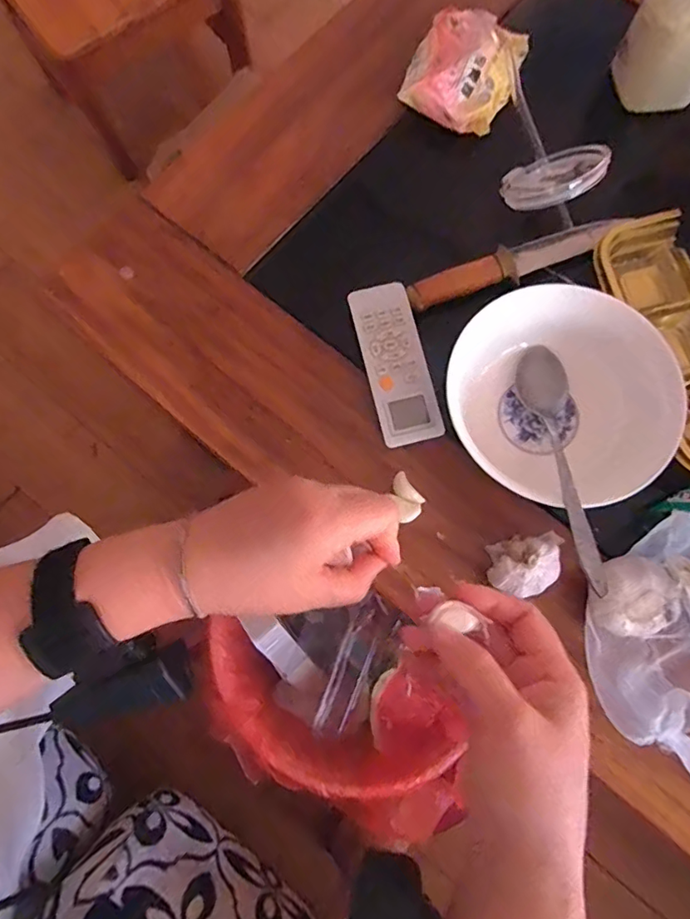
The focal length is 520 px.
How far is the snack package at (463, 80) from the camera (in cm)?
47.5
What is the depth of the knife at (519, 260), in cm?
43.1
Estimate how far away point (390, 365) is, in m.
0.399
